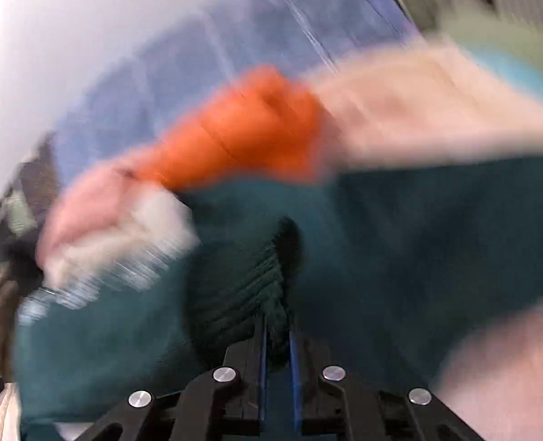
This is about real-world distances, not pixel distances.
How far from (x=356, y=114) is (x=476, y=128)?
0.227 meters

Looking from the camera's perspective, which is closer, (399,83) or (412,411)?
(412,411)

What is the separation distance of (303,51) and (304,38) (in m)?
0.055

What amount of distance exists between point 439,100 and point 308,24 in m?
0.631

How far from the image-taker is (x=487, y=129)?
0.268m

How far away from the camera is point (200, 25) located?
33.24 inches

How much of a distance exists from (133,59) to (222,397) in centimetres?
124.0

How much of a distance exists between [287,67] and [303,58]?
6.5cm

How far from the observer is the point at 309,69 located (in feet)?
2.708

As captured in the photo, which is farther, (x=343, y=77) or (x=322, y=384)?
(x=343, y=77)

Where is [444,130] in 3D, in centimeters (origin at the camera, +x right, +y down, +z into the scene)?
(23.3, -13.0, 30.9)

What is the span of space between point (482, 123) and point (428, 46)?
0.321 metres

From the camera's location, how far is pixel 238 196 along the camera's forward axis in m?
0.224

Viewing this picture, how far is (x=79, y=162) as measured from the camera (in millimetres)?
997

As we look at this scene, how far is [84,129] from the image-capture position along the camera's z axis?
97.2cm

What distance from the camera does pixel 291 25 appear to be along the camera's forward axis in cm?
80.7

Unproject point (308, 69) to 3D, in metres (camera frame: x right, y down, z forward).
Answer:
(0.118, -0.513, 0.826)

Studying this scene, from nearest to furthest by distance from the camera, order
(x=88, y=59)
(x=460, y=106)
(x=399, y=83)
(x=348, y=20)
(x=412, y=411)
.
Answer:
(x=412, y=411), (x=460, y=106), (x=399, y=83), (x=348, y=20), (x=88, y=59)

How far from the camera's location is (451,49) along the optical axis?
0.445 meters

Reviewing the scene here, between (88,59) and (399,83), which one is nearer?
(399,83)

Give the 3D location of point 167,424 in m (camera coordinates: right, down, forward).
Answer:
(-0.030, 0.055, 0.057)

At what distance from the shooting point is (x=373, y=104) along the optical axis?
0.468 m

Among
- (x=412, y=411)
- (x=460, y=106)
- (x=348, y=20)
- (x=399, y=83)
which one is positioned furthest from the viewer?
(x=348, y=20)
